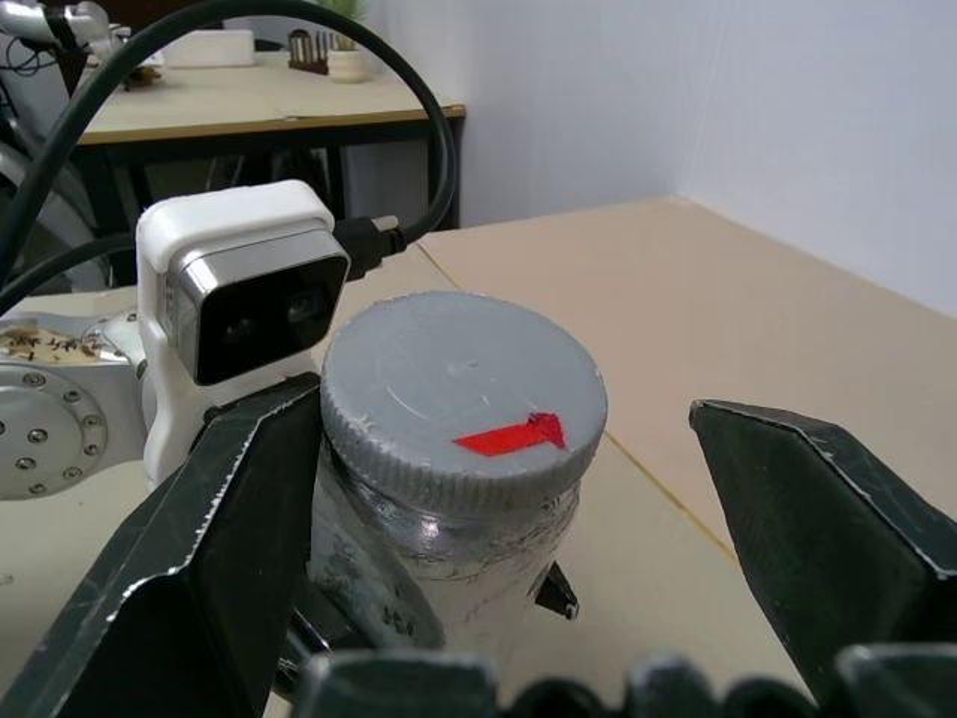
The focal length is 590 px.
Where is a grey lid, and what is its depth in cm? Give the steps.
Location: (426, 370)
Edge pixels: (322, 403), (606, 403)
Span in pixels = 606 - 322 = 284 px
Physical span ≈ 4.4 cm
Depth = focal length * physical span / span in pixels = 590 * 4.4 / 284 = 9.1 cm
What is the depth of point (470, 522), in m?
0.08
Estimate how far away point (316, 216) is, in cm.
14.8
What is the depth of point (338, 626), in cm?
12.4
